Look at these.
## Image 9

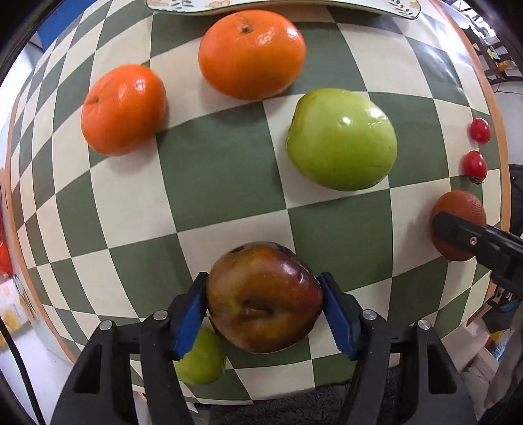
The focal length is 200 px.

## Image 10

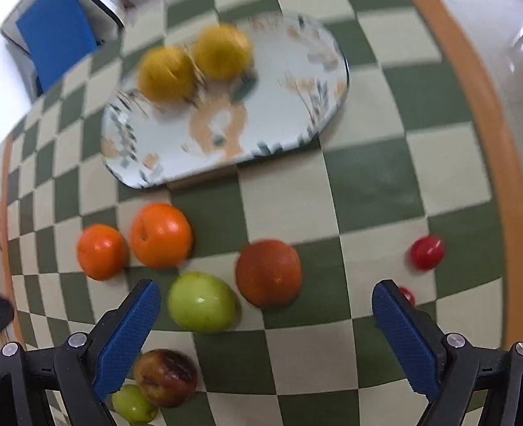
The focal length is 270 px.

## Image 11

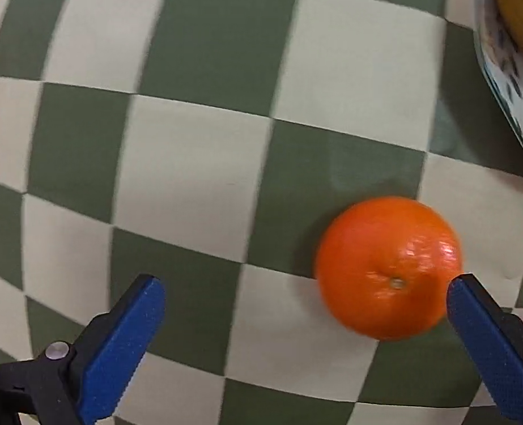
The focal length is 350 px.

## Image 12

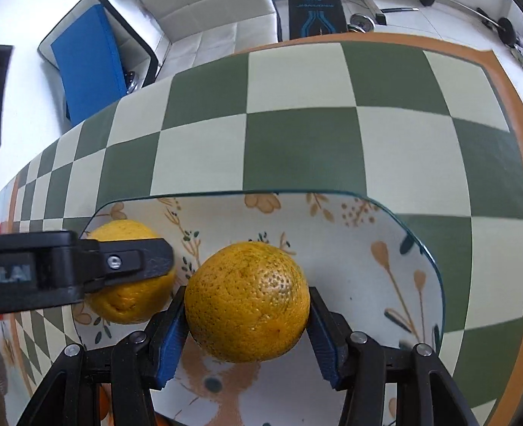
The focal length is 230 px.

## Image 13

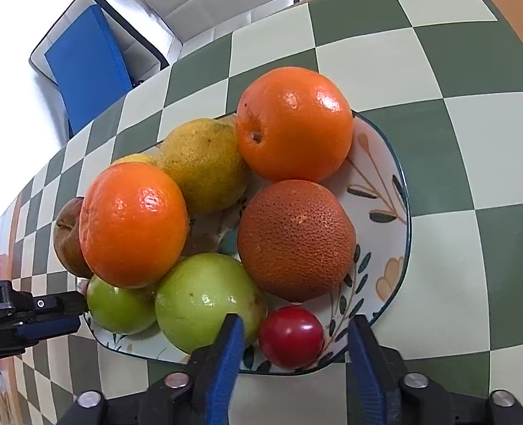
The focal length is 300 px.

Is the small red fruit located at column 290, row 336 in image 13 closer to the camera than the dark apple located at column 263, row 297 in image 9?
No.
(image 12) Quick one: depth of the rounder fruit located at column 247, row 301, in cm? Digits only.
8.1
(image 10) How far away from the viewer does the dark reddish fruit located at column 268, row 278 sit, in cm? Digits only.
19.0
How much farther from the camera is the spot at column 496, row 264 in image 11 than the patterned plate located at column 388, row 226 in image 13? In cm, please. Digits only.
2.5
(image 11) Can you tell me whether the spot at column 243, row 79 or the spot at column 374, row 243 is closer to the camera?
spot at column 374, row 243
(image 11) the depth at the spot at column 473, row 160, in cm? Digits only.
15.1
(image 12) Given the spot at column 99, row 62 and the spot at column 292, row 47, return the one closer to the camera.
spot at column 292, row 47
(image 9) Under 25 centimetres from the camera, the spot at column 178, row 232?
Yes.
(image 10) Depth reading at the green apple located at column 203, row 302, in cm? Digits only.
20.5
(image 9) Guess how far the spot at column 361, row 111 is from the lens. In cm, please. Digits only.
6.3
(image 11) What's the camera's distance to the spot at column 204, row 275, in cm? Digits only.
18.0
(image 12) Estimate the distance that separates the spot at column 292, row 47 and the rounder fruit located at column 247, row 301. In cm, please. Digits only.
19.6
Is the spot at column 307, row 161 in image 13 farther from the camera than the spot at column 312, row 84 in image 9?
Yes.
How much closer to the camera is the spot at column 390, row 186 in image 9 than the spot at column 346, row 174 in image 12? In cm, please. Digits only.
2.4
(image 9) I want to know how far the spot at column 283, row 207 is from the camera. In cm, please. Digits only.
11.8
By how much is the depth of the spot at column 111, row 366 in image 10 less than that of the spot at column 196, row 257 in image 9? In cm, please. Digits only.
5.9
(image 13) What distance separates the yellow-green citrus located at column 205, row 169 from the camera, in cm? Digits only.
15.6
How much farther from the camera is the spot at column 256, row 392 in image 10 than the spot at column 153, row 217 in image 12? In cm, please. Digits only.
9.0
